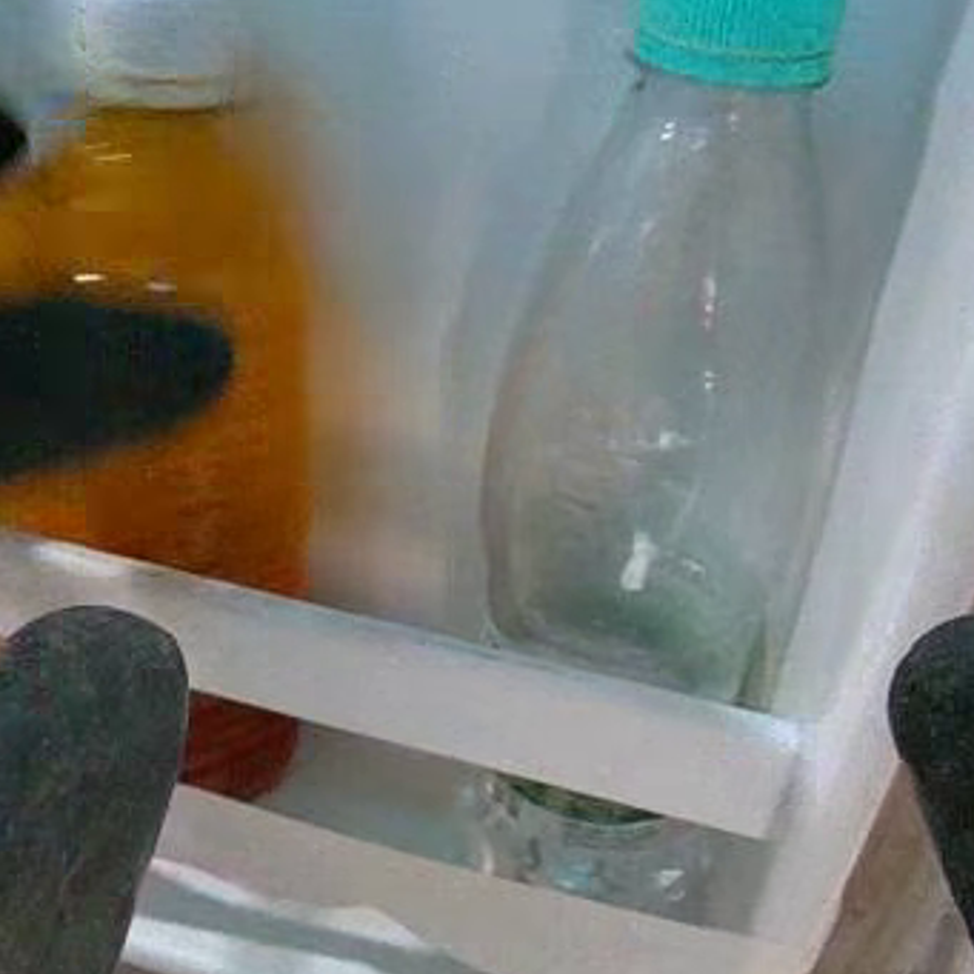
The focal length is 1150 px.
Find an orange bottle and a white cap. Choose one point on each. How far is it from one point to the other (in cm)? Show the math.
Orange bottle: pixel (155, 209), depth ≈ 19.9 cm
White cap: pixel (149, 35), depth ≈ 18.5 cm
Offset across the image ≈ 2.4 cm
Depth offset = 19.9 − 18.5 = 1.4 cm
Distance = √(offset across the image² + depth offset²) = √(2.4² + 1.4²) = 2.8 cm
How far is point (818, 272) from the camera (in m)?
0.182
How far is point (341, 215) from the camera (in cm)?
22.6
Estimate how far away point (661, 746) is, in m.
0.192
